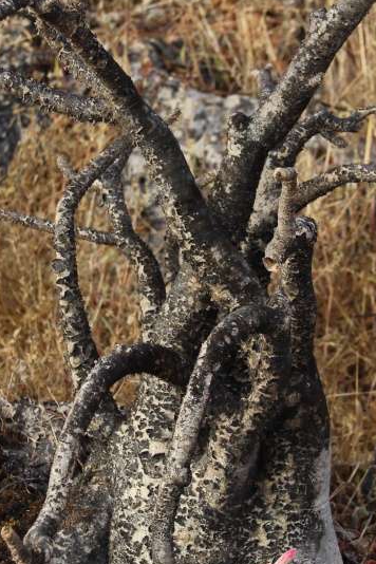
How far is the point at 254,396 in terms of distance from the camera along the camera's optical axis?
1736 mm

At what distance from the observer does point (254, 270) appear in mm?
1844

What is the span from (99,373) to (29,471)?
66 centimetres

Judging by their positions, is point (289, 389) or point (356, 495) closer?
point (289, 389)

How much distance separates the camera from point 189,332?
72.0 inches

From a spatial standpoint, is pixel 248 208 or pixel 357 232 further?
pixel 357 232

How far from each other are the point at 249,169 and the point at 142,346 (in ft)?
1.17

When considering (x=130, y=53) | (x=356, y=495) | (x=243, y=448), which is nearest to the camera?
(x=243, y=448)

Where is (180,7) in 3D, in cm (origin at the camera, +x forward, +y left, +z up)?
(493, 4, 133)

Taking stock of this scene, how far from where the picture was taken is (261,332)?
167 cm

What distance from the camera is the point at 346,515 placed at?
235 cm

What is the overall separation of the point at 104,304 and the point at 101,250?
231 millimetres

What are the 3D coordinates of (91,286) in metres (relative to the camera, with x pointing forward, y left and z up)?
(3.30, 0.31, -0.01)

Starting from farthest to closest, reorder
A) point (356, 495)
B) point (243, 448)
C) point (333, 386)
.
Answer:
point (333, 386), point (356, 495), point (243, 448)

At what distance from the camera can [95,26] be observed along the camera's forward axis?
472 centimetres

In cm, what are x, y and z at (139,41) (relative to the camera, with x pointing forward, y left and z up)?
(455, 22, 107)

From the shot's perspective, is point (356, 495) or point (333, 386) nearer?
point (356, 495)

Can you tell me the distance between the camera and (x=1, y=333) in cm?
313

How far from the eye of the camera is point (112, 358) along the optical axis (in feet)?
5.26

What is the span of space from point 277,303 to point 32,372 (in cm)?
111

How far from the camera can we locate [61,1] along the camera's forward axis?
4.25ft

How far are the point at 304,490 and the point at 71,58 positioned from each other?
88cm

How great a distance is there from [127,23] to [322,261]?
65.6 inches
